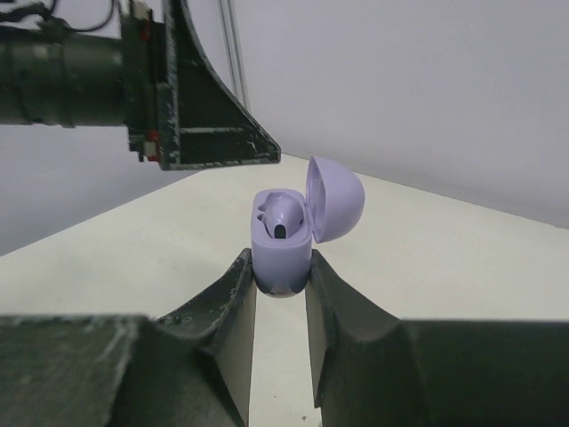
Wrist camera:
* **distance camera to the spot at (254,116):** 37 inches
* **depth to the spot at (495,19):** 19 inches
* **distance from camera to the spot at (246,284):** 4 inches
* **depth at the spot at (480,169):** 23 inches
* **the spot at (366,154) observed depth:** 29 inches
